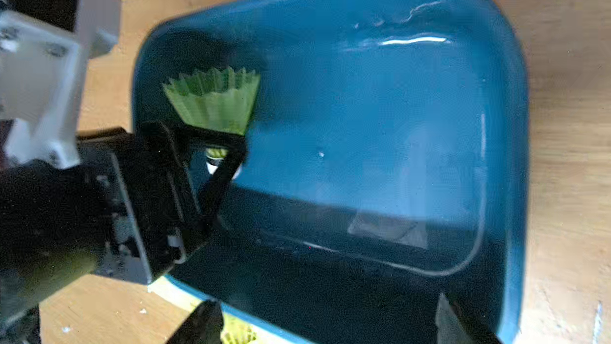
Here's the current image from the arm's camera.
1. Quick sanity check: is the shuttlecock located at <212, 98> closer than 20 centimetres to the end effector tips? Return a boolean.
true
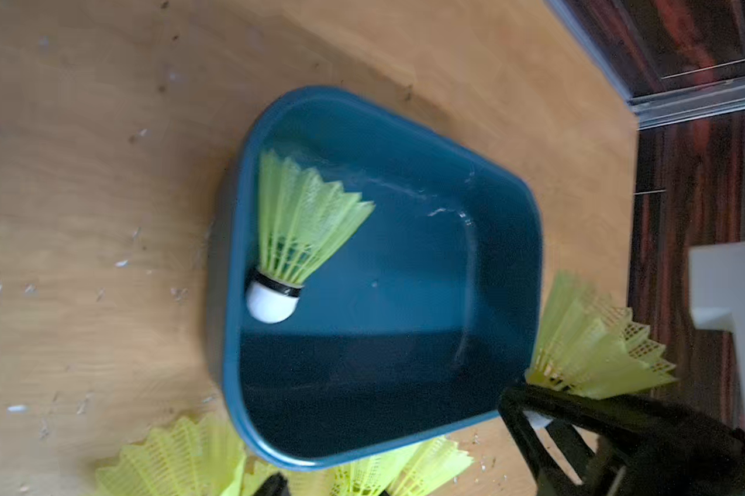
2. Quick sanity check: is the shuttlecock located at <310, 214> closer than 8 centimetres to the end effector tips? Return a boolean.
false
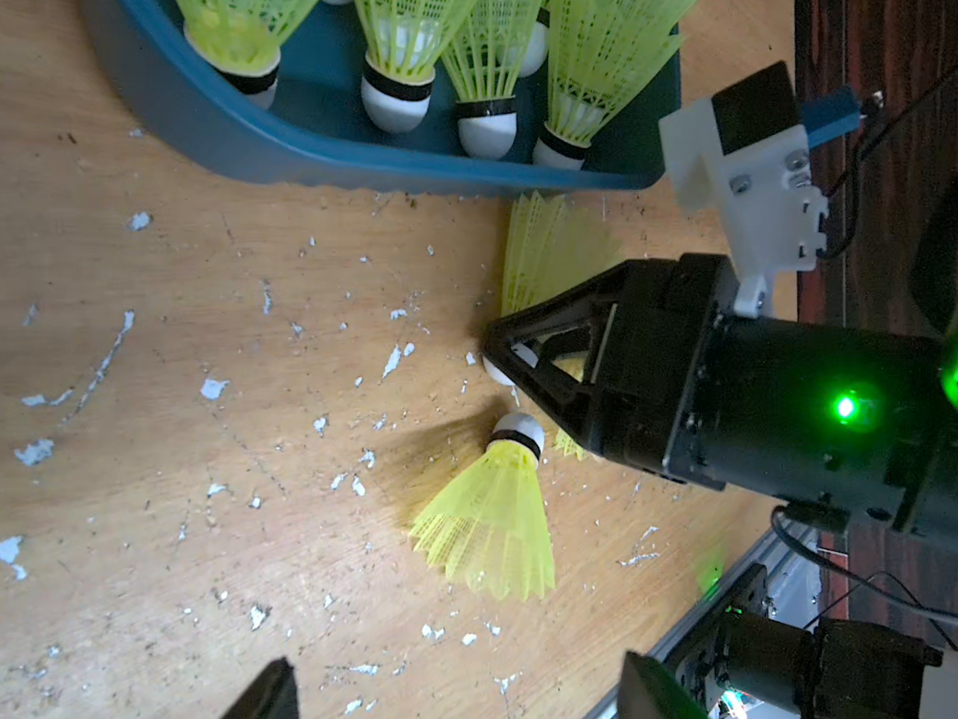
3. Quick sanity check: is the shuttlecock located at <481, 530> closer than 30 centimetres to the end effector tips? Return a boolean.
true
